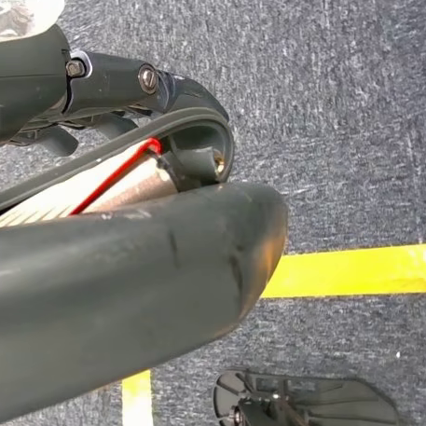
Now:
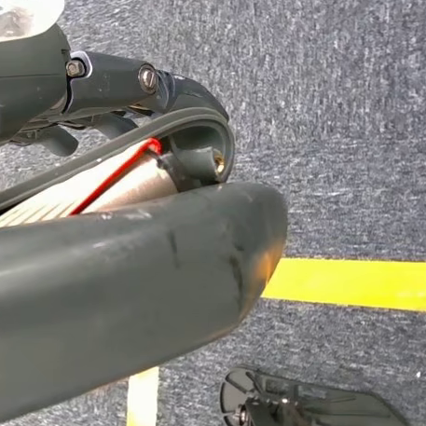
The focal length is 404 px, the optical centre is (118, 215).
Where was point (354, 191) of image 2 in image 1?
[318, 186]
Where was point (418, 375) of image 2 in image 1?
[397, 355]
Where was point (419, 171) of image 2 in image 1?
[374, 161]
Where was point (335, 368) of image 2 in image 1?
[320, 359]
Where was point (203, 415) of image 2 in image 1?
[199, 423]
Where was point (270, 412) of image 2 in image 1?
[263, 409]
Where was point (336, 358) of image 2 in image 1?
[320, 349]
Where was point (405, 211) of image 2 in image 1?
[367, 200]
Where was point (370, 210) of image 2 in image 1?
[334, 202]
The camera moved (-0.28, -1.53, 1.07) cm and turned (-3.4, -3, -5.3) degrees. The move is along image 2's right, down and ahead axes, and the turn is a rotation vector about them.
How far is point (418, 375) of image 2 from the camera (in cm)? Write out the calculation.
Same point in image 1: (397, 355)
Lens distortion: too large to triangulate
Depth by eye ~ 54.2 cm
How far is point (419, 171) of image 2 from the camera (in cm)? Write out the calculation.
Same point in image 1: (374, 161)
Lens distortion: too large to triangulate
Depth by eye ~ 56.7 cm
